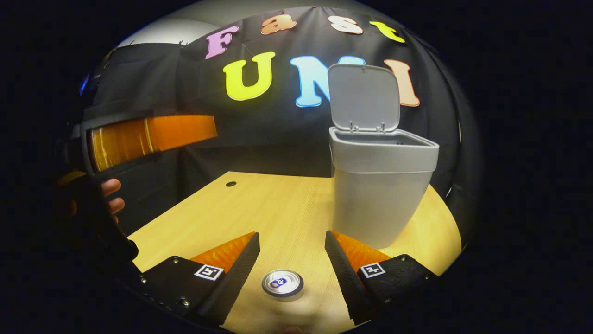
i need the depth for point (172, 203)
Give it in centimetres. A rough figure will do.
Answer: The camera is 87 centimetres from point (172, 203).
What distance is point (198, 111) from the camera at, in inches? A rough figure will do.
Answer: 27 inches.
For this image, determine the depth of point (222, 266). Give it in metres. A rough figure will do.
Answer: The depth is 0.07 metres.
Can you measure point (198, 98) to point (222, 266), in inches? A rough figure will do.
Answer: Roughly 37 inches.
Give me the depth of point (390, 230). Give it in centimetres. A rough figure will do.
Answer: It's 24 centimetres away.
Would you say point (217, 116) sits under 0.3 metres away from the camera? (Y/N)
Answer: N
